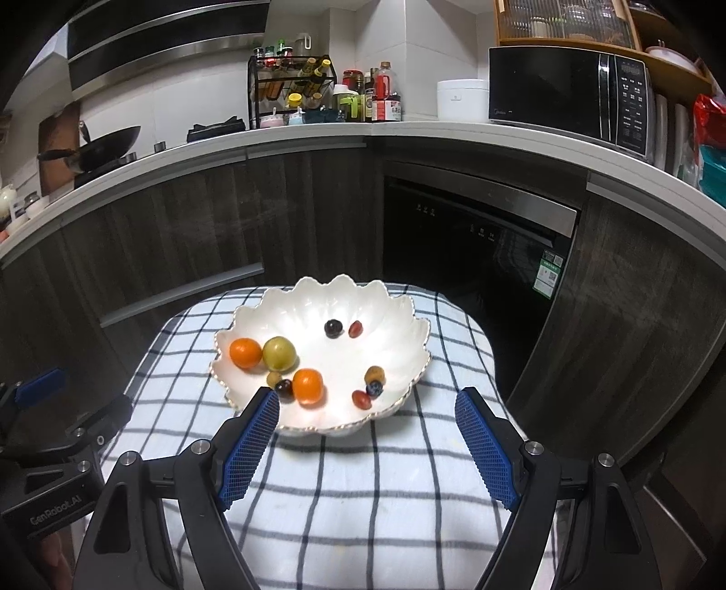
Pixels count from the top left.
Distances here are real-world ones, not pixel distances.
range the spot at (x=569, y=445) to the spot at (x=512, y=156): 614mm
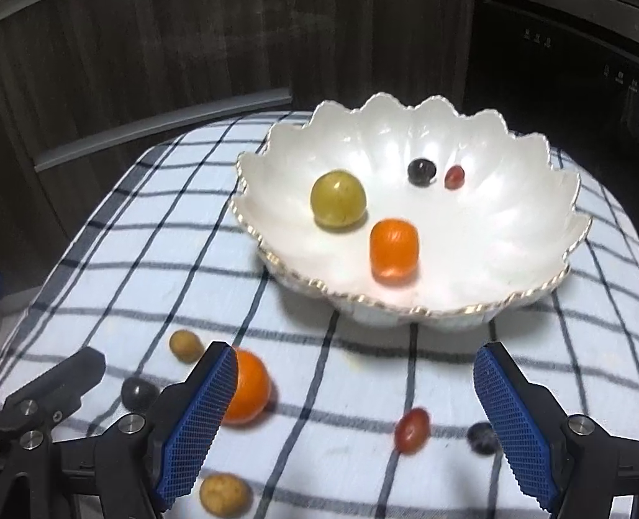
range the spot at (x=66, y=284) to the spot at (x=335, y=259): 255mm
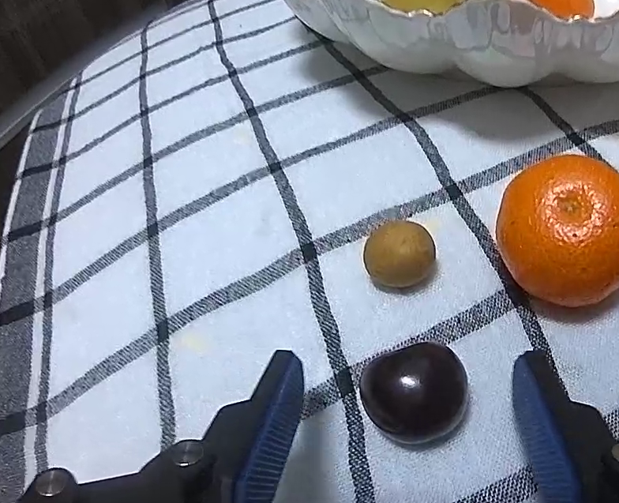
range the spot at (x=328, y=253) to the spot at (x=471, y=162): 71mm
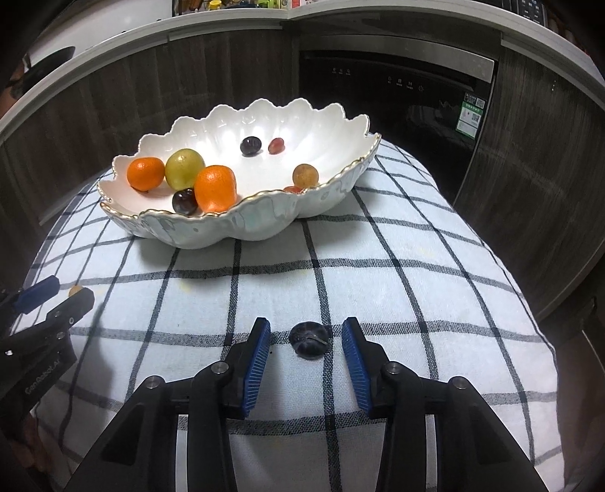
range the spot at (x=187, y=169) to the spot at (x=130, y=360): 190mm
